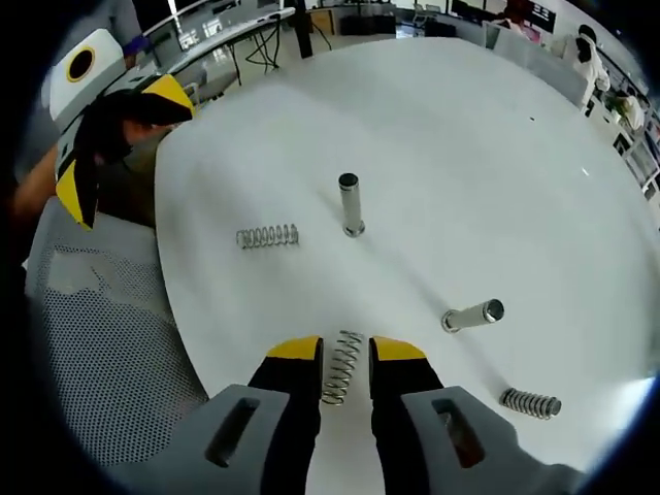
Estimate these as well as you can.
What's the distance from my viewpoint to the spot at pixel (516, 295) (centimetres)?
12.5
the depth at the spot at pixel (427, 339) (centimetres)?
12.5
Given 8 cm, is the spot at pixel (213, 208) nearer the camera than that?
no
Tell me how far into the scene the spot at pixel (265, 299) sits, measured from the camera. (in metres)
0.149
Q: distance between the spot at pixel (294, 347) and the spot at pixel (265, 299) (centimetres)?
6.6
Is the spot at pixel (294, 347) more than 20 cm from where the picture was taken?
no
